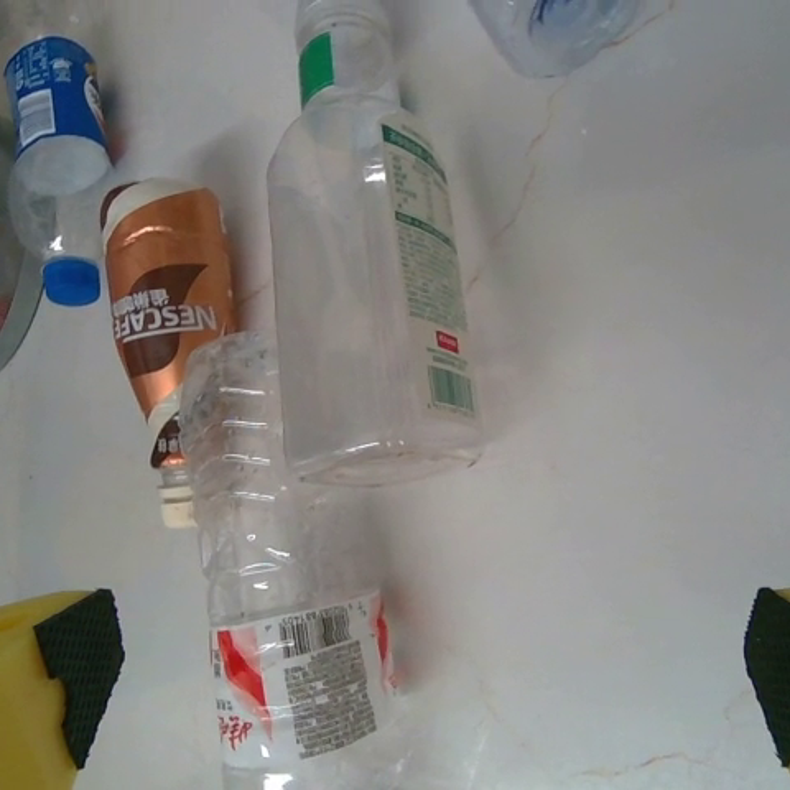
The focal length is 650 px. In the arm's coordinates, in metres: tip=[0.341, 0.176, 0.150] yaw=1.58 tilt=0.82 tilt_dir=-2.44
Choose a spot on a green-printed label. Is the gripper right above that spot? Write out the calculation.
Green-printed label: pixel (316, 58)
Spot straight below the gripper: (674, 548)
Offset right in the picture ≈ -0.115 m
Offset up in the picture ≈ 0.186 m
Picture right, in the arm's axes = (cos(yaw), sin(yaw)) = (cos(1.58), sin(1.58)) = (-0.009, 1.000)
Picture up, in the arm's axes = (-sin(yaw), cos(yaw)) = (-1.000, -0.009)
Move = offset right · picture right + offset up · picture up = -0.115 · (-0.009, 1.000) + 0.186 · (-1.000, -0.009) = (-0.185, -0.117) m
Target = tip + move = (0.341, 0.176) + (-0.185, -0.117) = (0.156, 0.059) m
Distance to move = √((-0.185)² + (-0.117)²) = 0.219 m
Lined up (within 0.02 m)? 0.219 ≥ 0.02, so no
